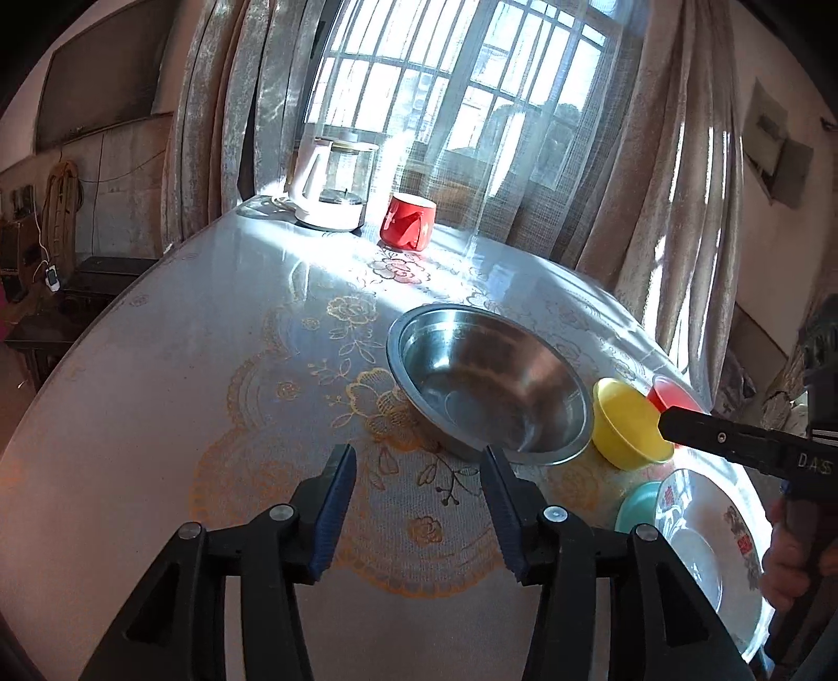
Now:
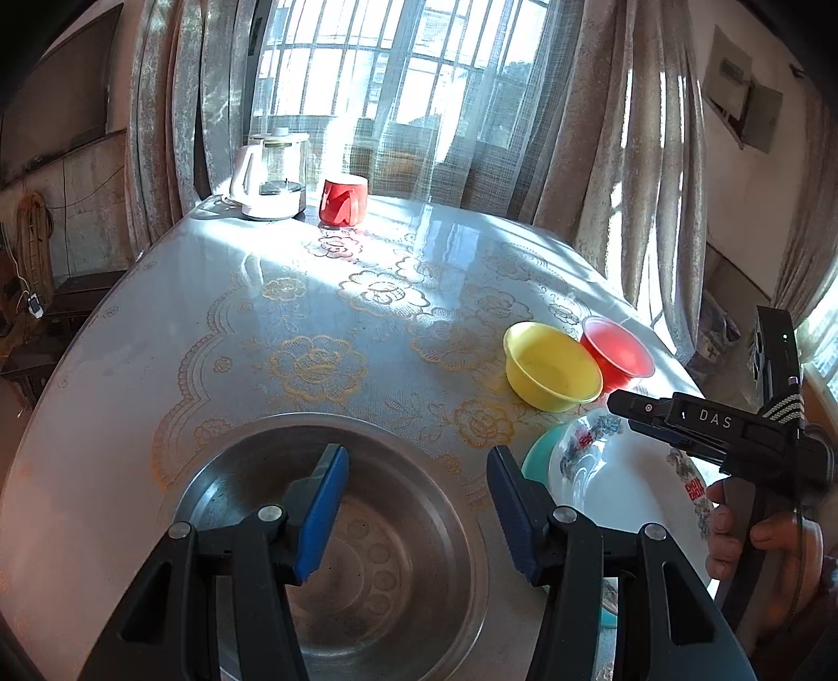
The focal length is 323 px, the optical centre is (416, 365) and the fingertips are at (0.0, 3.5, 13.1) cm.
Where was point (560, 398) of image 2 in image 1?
[641, 455]
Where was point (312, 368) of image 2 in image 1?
[397, 408]
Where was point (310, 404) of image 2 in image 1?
[400, 452]
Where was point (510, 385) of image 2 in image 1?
[594, 441]
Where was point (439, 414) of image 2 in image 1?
[534, 470]
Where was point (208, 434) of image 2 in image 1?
[272, 480]
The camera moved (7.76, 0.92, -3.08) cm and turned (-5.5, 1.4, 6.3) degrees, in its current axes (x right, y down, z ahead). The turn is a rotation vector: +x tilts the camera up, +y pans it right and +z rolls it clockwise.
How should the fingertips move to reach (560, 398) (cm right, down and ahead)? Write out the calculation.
Same point in image 1: (641, 455)
Lens distortion: too large to triangulate
Estimated depth ≈ 26.6 cm
Right of the camera ≈ 12.8 cm
Down from the camera ≈ 2.9 cm
From the fingertips = (right, down, depth) - fingertips = (12.8, 2.9, 26.6) - (0.0, 3.5, 13.1) = (12.8, -0.6, 13.5) cm
Is that point where the fingertips would close? no
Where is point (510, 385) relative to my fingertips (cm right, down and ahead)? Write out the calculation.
Same point in image 1: (594, 441)
Lens distortion: too large to triangulate
Estimated depth ≈ 32.4 cm
Right of the camera ≈ 9.8 cm
Down from the camera ≈ 2.0 cm
From the fingertips = (right, down, depth) - fingertips = (9.8, 2.0, 32.4) - (0.0, 3.5, 13.1) = (9.8, -1.5, 19.3) cm
Is that point where the fingertips would close? no
